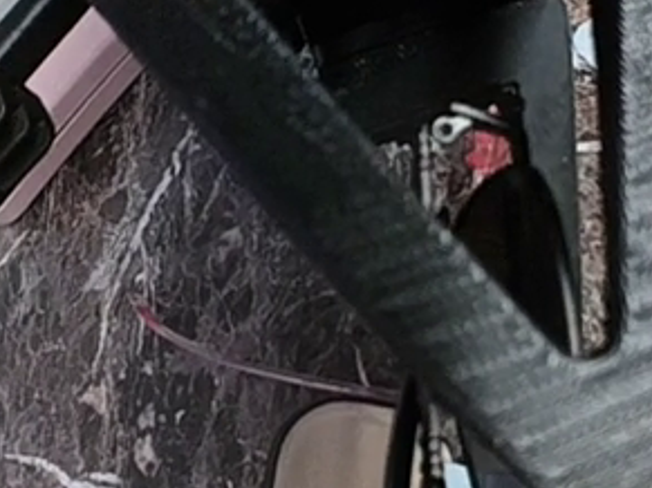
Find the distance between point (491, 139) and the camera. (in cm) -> Roughly 12.3 cm
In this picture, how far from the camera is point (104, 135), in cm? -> Roughly 35.9 cm
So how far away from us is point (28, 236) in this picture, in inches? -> Roughly 14.2 in
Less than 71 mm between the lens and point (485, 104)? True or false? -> False
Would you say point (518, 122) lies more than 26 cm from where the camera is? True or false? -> False
